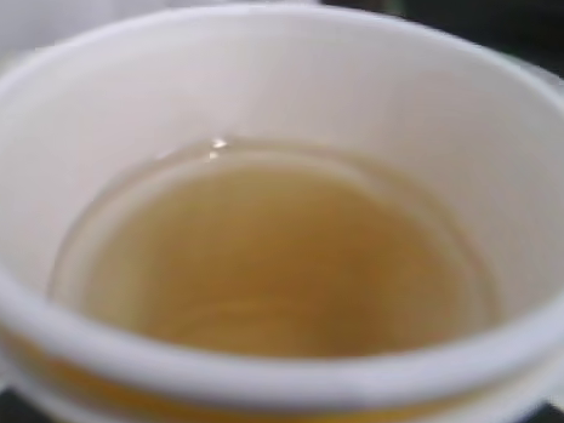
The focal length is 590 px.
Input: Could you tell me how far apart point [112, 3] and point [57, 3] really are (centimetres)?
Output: 4.0
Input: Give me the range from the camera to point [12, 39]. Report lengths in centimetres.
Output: 37.9
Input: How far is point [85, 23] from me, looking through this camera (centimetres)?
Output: 40.6
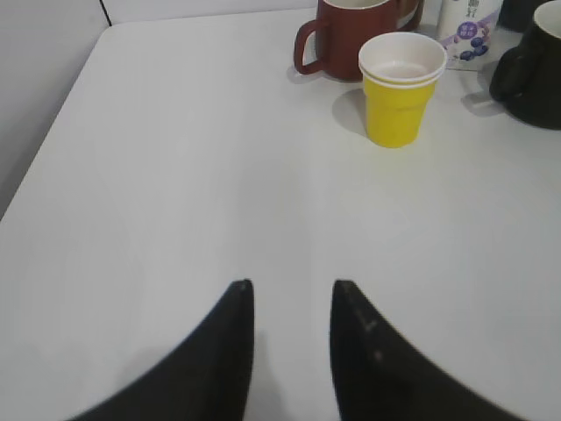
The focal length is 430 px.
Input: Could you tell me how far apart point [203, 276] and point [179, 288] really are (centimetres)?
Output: 2.0
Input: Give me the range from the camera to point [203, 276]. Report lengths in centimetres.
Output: 33.1
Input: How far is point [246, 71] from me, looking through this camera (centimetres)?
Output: 51.5
